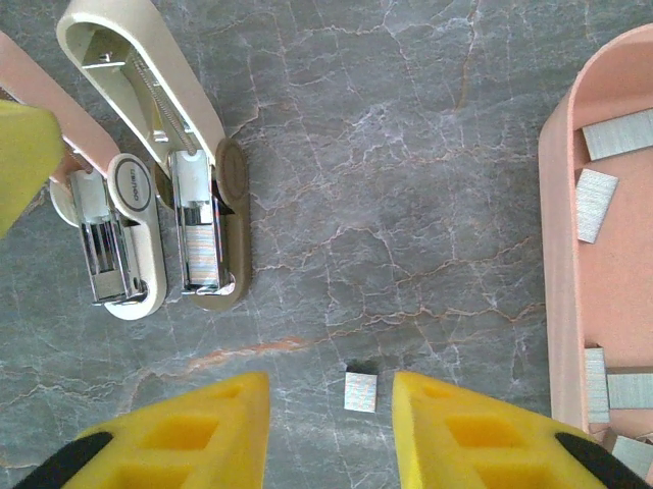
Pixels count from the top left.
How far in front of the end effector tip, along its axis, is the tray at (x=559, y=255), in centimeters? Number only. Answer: 3.5
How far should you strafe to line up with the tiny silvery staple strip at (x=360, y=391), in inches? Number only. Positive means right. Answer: 0.4
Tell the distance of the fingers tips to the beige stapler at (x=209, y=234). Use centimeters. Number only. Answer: 8.0
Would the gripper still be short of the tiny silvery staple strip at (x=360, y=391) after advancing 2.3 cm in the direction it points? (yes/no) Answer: yes
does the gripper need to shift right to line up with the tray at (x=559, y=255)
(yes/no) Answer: yes
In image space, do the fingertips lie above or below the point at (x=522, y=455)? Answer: above
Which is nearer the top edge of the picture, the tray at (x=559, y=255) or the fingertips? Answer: the tray at (x=559, y=255)
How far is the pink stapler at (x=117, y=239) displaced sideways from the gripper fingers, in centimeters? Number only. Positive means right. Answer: -8.5
